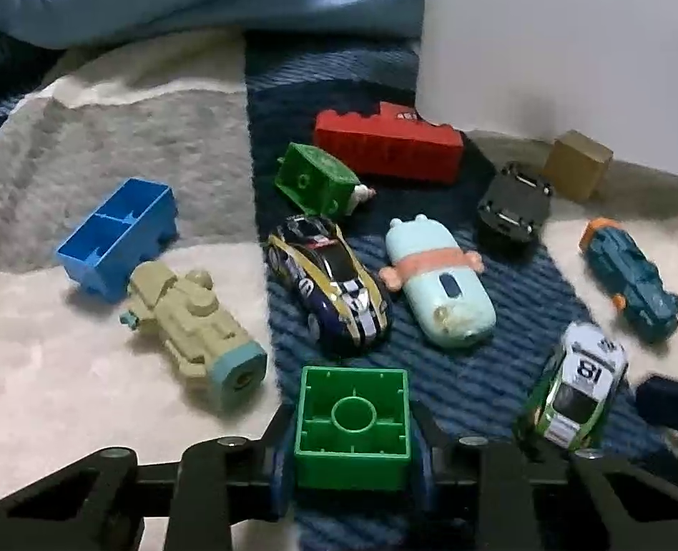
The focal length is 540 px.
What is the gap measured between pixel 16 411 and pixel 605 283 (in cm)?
24.1

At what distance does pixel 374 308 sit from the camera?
185mm

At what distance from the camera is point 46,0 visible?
28.1 centimetres

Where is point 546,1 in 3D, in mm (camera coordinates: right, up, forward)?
(107, 145, 239)

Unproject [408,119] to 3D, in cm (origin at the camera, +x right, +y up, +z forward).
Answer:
(3.6, 8.1, 26.9)

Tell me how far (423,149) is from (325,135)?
1.91 inches

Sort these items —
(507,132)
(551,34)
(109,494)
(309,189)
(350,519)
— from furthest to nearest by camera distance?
(507,132) → (551,34) → (309,189) → (350,519) → (109,494)

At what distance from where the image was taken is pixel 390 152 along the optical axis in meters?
0.258

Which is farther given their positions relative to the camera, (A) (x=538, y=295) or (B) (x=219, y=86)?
(B) (x=219, y=86)

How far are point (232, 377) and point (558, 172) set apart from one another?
0.209 metres

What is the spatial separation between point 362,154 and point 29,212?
16.5 centimetres

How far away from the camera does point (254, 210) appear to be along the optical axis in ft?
0.772

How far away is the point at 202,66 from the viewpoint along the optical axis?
1.118ft

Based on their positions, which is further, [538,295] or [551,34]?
[551,34]

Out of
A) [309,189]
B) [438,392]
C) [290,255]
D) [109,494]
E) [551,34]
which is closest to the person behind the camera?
[109,494]

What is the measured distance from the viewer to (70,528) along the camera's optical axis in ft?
0.212

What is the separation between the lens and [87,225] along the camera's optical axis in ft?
0.640

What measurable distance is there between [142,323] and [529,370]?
13.9cm

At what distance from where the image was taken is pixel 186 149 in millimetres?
269

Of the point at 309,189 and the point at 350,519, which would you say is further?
the point at 309,189

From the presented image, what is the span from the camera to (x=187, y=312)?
17.4 cm

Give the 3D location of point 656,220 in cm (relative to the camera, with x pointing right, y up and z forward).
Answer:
(18.2, 3.3, 26.8)

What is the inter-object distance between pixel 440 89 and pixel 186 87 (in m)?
0.159
